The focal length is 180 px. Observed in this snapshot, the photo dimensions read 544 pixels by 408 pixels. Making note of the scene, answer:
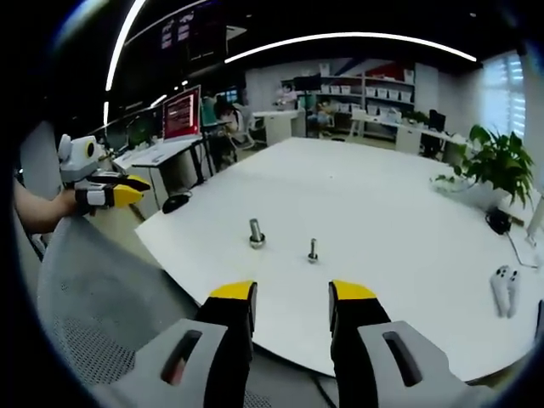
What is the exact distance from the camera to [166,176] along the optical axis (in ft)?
6.44

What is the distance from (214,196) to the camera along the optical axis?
0.61 metres

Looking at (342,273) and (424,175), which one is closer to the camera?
(342,273)

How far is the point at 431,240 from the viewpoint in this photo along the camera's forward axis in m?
0.35

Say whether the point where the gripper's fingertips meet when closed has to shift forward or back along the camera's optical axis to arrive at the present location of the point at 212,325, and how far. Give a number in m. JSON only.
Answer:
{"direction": "back", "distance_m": 0.070}

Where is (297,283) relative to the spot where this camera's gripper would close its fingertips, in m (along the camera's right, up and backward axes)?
(0.012, -0.091, -0.180)

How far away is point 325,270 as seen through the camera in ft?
1.07

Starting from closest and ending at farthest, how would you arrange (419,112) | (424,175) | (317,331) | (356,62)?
1. (317,331)
2. (424,175)
3. (419,112)
4. (356,62)

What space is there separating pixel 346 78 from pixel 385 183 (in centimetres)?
582.1

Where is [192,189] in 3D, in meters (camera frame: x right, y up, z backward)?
(-0.385, 0.058, -0.683)

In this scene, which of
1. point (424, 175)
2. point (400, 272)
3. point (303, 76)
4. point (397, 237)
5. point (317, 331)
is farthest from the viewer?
point (303, 76)

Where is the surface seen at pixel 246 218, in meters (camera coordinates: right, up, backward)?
(-0.104, -0.039, -0.491)

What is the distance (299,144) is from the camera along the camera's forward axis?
1129 mm

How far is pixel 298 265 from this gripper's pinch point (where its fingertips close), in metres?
0.23

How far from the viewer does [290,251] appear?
377 mm

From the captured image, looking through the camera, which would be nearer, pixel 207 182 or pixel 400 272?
pixel 400 272

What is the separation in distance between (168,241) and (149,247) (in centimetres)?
7.1

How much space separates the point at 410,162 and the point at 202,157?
238.7 centimetres

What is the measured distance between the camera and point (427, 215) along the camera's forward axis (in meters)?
0.43

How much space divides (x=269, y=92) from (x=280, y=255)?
673.5 cm

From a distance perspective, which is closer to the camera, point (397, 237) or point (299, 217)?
point (397, 237)

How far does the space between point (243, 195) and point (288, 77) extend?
6.35 meters

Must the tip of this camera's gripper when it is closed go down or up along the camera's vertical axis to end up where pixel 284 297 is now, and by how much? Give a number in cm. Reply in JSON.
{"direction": "down", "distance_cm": 10.8}

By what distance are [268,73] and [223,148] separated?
465.3cm

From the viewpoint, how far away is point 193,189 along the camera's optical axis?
687 mm

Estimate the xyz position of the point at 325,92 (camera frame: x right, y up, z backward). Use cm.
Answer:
(137.0, 377.8, -514.4)

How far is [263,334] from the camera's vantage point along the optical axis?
22.5 cm
